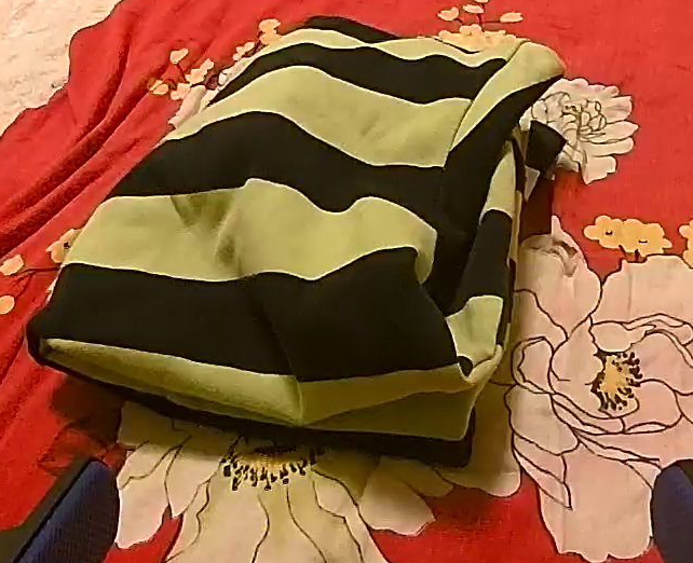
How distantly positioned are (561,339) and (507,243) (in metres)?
0.05

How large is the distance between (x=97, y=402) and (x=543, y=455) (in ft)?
0.66

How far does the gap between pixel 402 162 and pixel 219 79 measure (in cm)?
26.9

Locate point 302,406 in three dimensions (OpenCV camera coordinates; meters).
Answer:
(-0.016, 0.046, 0.242)

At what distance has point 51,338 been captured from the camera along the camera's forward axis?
26.9 centimetres

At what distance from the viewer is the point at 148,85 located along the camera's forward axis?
0.50 meters

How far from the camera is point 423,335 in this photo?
0.655 ft

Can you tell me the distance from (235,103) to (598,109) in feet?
0.75

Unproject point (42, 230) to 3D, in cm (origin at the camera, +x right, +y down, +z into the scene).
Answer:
(-19.5, -3.3, 39.2)

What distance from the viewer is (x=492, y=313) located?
0.23m

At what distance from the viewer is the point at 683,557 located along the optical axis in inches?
3.67

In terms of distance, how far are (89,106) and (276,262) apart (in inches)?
12.70

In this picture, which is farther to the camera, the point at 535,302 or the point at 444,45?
the point at 444,45

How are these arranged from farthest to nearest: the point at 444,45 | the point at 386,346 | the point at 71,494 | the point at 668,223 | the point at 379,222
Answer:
the point at 444,45 → the point at 668,223 → the point at 379,222 → the point at 386,346 → the point at 71,494

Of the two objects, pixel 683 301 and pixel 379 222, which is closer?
pixel 379 222

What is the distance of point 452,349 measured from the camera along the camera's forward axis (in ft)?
0.64

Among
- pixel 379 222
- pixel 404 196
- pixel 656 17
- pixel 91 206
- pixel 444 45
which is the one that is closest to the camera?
pixel 379 222

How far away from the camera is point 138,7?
57.3cm

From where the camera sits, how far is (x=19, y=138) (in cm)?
47.5

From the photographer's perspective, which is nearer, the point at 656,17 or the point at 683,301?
the point at 683,301

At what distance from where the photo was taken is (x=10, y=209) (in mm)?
395

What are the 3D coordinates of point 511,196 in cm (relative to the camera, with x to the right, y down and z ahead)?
(6.8, -3.5, 26.9)

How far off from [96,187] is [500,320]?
302mm
